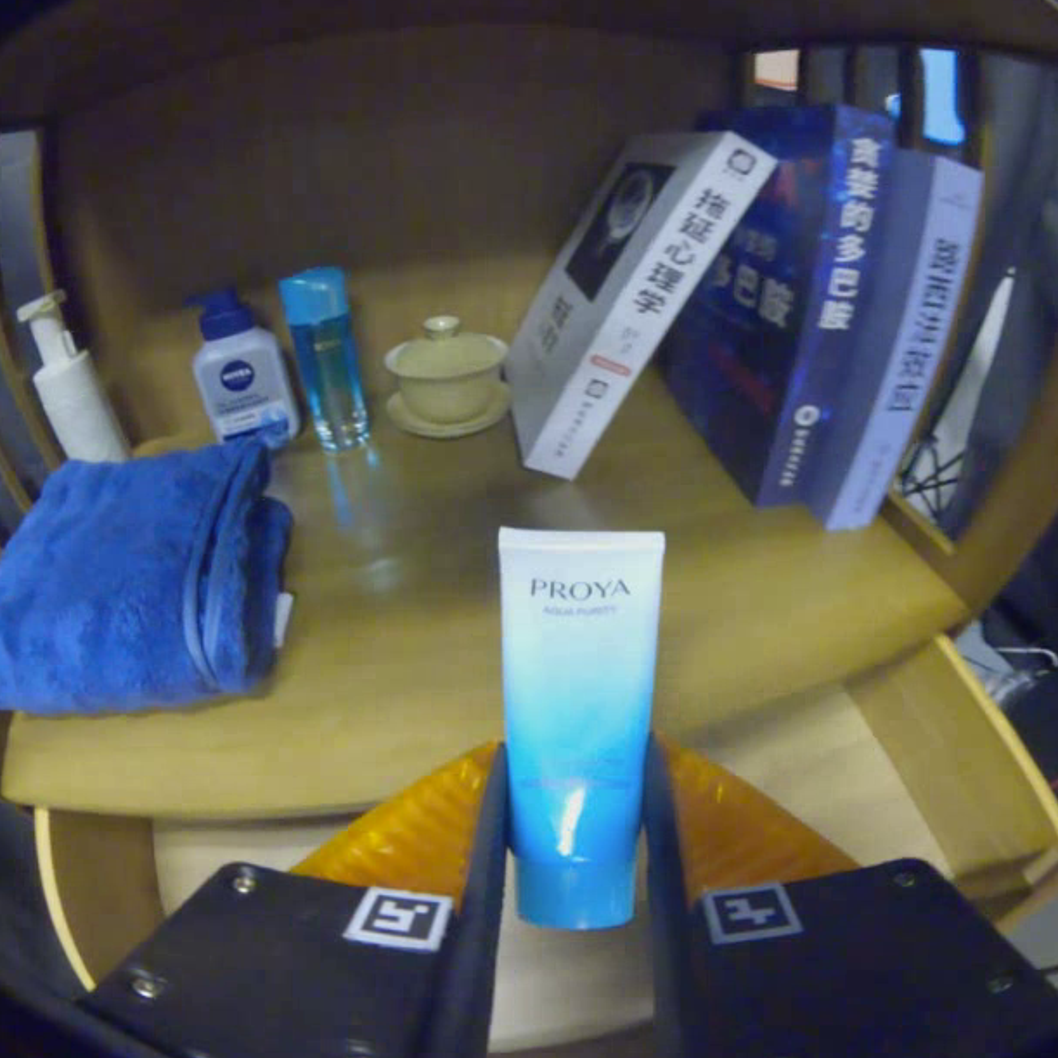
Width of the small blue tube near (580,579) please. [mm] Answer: 34 mm
